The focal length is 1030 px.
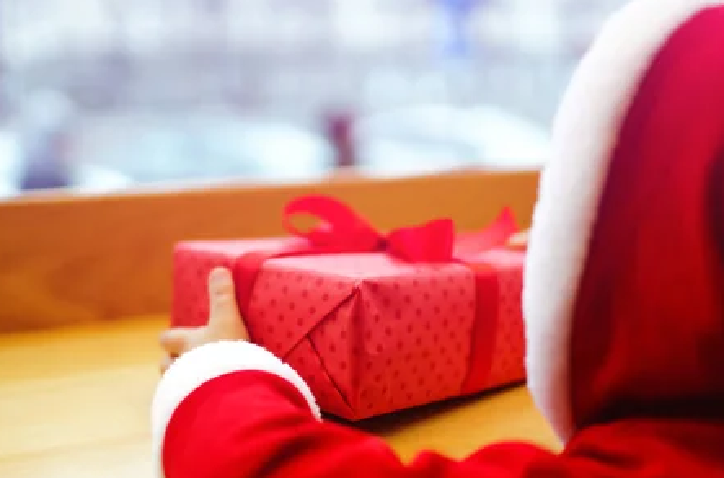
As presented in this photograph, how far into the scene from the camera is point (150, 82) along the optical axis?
101cm

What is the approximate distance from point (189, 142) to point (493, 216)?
350 mm

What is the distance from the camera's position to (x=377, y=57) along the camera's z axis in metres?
1.14

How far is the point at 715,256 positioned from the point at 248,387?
0.22 m

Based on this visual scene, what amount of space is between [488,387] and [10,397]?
33cm

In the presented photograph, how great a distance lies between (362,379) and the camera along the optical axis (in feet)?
1.97

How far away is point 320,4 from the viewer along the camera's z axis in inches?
43.1

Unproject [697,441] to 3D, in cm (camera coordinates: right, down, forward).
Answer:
(13, 8, 41)

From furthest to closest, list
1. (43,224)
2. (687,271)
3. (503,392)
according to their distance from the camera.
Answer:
(43,224) → (503,392) → (687,271)

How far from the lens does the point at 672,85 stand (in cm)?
43

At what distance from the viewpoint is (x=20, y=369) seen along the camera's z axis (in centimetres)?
78

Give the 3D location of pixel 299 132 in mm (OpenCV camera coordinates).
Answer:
(-67, -113, 1093)

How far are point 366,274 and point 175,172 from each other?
18.4 inches

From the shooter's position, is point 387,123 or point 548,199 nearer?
point 548,199

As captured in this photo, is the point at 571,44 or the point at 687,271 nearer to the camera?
the point at 687,271

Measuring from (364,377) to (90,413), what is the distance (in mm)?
198

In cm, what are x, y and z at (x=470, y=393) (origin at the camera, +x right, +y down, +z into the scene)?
(7, 11, 70)

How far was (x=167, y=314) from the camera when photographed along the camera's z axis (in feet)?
3.18

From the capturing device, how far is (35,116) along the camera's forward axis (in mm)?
943

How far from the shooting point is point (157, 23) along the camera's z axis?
1.00 metres

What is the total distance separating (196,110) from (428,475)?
2.21 ft

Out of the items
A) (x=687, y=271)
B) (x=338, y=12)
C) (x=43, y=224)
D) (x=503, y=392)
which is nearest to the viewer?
(x=687, y=271)

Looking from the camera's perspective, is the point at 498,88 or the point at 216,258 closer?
the point at 216,258
